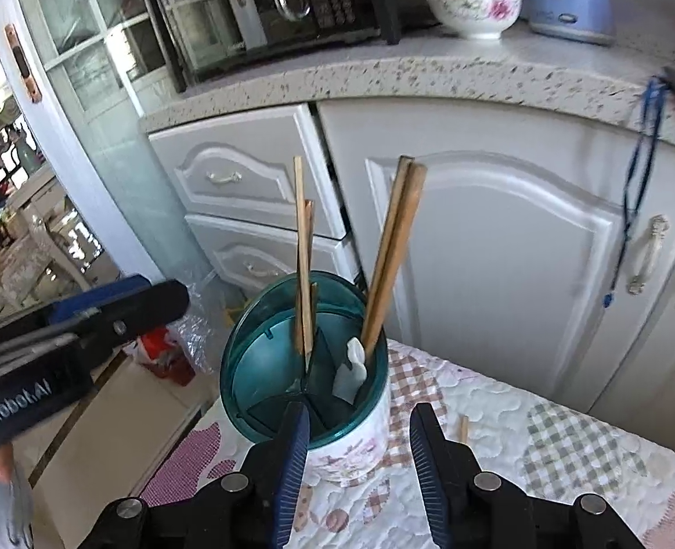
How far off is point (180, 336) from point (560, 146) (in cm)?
72.6

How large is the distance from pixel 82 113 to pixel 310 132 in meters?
0.56

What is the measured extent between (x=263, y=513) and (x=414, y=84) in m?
0.35

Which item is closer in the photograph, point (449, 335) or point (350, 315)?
point (350, 315)

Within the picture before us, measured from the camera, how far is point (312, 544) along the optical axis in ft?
0.78

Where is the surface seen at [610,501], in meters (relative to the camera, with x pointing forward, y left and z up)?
(0.188, -0.231, -0.181)

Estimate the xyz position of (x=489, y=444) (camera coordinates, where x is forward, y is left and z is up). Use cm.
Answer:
(26.7, -13.3, -14.5)

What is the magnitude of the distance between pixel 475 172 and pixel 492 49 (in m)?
0.14

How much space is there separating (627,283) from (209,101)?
24.51 inches

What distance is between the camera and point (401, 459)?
280 millimetres

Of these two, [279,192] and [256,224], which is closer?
[279,192]

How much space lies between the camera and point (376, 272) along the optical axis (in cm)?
20.6

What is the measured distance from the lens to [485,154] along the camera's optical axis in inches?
13.33

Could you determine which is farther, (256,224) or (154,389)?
(154,389)

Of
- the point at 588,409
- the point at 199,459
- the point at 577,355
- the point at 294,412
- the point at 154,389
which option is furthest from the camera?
the point at 154,389

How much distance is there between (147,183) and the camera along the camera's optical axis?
75.4 cm

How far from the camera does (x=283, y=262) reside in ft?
2.20

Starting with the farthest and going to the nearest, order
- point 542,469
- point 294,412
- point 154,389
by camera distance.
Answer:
point 154,389
point 542,469
point 294,412

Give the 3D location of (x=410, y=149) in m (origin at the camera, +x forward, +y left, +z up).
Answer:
(0.392, -0.082, 0.147)

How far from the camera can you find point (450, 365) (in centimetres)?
34.1

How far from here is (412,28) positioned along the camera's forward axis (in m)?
0.52

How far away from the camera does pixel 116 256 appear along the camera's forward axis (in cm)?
70.7

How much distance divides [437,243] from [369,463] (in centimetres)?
30.5
